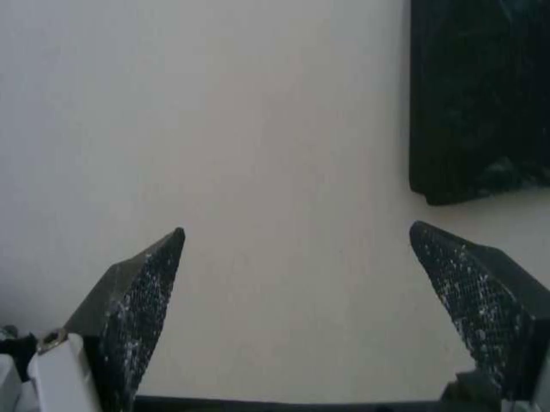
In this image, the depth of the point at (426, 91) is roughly 0.39 meters.
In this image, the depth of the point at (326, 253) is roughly 0.52 meters.
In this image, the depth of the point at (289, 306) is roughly 0.56 meters.
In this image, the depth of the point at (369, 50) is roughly 0.40 meters.
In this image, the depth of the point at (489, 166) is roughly 0.41 meters.
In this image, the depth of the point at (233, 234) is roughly 0.52 meters.
